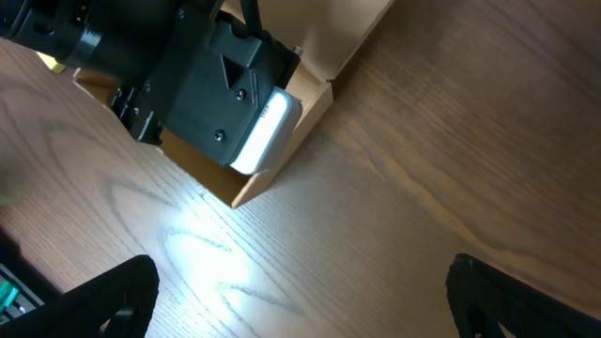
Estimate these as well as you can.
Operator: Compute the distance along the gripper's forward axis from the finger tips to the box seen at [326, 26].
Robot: About 18.7 cm
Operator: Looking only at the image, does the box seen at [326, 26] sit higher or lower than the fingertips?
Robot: Higher
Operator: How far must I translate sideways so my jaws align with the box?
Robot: Right by 2.1 cm
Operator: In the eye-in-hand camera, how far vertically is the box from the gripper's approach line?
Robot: Up by 7.3 cm
